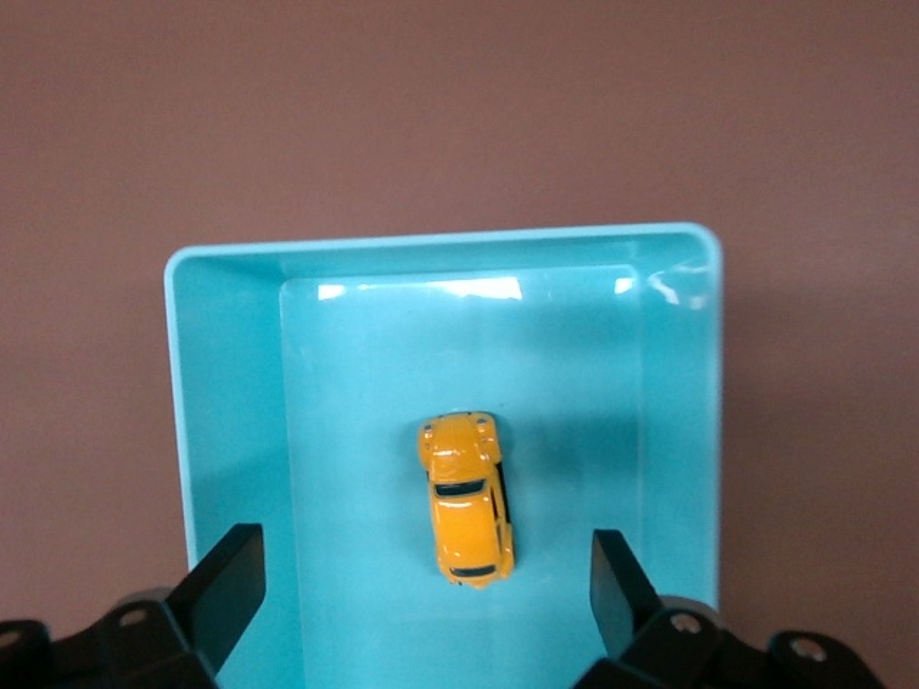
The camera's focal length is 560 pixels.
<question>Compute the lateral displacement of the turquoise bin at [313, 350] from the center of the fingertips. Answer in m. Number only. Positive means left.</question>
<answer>0.084</answer>
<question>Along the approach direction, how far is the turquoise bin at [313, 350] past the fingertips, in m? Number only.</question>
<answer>0.189</answer>
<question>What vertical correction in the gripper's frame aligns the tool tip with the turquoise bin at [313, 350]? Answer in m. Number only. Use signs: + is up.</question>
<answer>0.046</answer>
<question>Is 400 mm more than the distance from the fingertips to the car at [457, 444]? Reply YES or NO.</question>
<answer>YES</answer>
